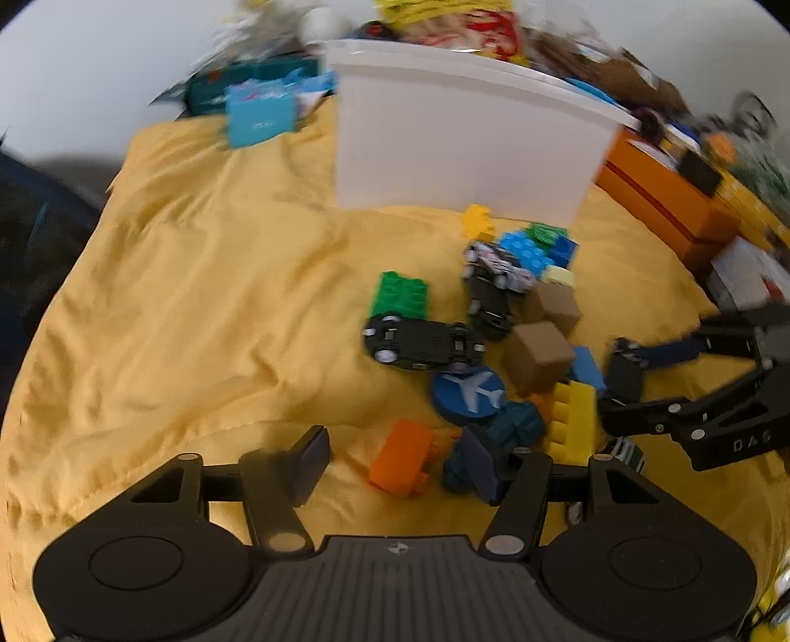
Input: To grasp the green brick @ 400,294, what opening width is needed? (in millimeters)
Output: 32mm
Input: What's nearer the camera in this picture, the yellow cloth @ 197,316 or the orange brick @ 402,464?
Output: the orange brick
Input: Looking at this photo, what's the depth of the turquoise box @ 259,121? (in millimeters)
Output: 354mm
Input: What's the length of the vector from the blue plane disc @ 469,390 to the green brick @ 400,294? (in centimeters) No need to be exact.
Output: 7cm
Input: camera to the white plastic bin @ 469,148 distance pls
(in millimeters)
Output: 257mm
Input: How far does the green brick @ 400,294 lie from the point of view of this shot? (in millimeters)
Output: 214mm
